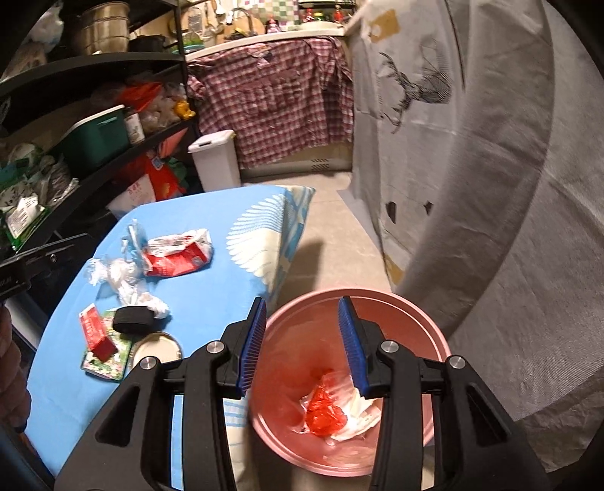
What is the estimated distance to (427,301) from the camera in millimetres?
334

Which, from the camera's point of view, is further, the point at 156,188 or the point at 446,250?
the point at 156,188

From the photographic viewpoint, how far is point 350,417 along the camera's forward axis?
35.0 cm

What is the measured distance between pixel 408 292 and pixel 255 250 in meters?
0.265

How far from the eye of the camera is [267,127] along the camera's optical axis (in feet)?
3.538

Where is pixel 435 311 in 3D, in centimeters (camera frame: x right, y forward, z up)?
(22.0, 32.7, -10.4)

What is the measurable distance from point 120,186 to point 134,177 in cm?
8.5

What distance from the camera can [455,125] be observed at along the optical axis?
10.20 inches

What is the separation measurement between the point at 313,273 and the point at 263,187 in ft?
1.106

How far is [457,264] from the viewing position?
0.269 meters

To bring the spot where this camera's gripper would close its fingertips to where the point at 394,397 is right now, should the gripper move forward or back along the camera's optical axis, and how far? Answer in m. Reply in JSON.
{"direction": "back", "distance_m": 0.076}

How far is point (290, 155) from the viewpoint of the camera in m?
1.254

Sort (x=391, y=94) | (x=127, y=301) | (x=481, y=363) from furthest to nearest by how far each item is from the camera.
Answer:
1. (x=391, y=94)
2. (x=127, y=301)
3. (x=481, y=363)

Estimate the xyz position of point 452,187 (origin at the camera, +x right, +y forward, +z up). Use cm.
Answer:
(18.8, 23.8, 7.5)

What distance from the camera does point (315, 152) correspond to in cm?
124.5

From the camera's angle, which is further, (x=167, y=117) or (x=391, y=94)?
(x=167, y=117)

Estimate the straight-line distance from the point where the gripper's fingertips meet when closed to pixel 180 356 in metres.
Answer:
0.190

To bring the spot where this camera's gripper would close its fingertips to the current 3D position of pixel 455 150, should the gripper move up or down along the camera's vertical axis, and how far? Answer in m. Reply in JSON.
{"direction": "up", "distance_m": 0.155}

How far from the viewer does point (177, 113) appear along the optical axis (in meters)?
0.937

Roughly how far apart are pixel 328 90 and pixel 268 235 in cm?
96.2

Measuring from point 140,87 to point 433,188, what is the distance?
105.4 cm

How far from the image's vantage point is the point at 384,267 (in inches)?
28.37

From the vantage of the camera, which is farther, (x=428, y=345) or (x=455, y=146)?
(x=428, y=345)

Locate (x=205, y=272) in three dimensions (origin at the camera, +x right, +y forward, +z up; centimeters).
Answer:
(-14.3, 32.5, -3.6)

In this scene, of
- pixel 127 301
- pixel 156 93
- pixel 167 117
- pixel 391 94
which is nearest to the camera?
pixel 127 301

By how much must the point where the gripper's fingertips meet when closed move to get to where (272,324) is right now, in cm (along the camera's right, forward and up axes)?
(-3.9, 16.0, -6.3)

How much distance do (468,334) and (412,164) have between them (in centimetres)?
33.3
